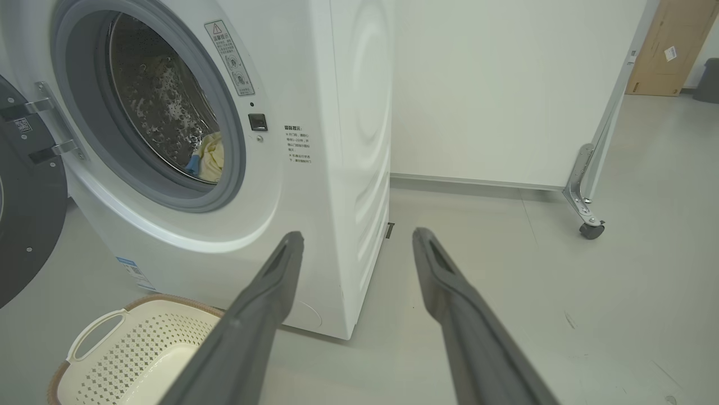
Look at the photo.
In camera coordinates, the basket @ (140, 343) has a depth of 547 mm.
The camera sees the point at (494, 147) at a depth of 941 mm.
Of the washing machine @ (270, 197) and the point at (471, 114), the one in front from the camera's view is the washing machine @ (270, 197).
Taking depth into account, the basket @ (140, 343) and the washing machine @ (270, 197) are 448 mm apart.
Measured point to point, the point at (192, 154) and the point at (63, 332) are 565 mm apart.
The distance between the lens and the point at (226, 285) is 575 mm.
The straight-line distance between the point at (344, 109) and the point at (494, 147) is 747 mm.
